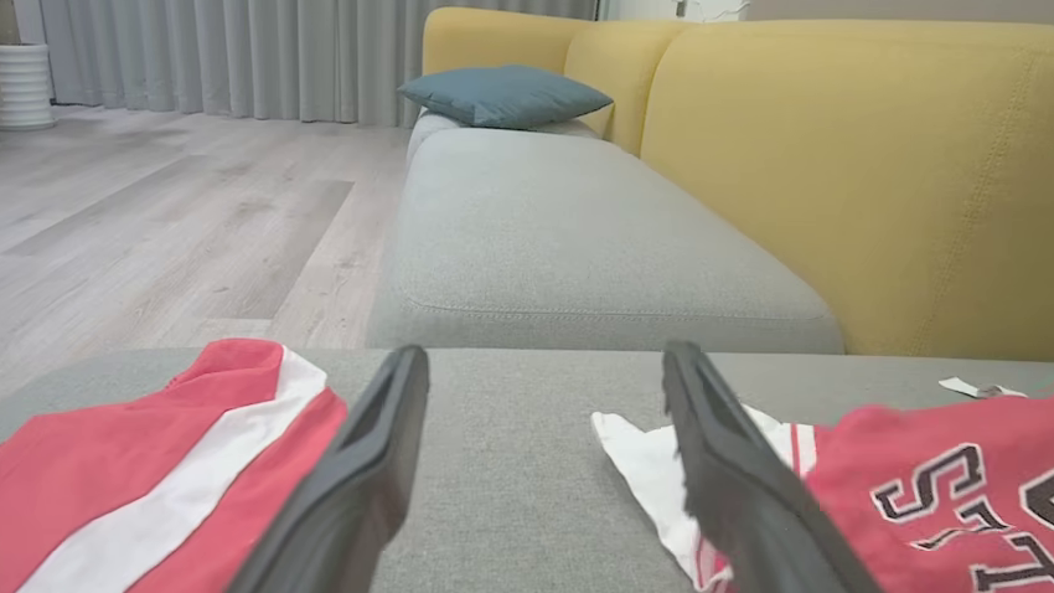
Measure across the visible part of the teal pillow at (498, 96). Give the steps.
Real size ≈ 61.1 cm
Edges: (406, 96), (609, 96)
Size in the image = 609 - 406 = 203 px
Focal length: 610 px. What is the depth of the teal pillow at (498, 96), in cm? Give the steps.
Depth = focal length * real size / size in the image = 610 * 61.1 / 203 = 183.6 cm
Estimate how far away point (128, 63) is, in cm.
328.0
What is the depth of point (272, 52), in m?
3.357
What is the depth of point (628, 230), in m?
0.830
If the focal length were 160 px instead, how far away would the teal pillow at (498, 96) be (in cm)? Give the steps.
Depth = focal length * real size / size in the image = 160 * 61.1 / 203 = 48.2 cm
